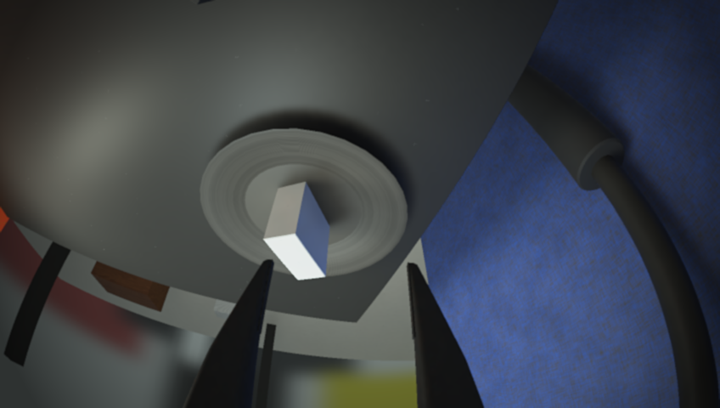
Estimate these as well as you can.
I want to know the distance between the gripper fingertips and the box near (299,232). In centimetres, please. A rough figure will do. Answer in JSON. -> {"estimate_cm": 14}
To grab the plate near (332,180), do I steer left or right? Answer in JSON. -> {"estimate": "left"}
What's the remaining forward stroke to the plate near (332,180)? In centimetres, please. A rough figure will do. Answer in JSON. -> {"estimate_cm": 16}
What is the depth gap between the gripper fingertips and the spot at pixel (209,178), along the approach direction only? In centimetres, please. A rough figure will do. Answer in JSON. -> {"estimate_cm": 14}
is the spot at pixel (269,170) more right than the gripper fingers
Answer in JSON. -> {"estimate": false}
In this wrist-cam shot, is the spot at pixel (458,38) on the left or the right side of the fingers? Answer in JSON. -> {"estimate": "right"}
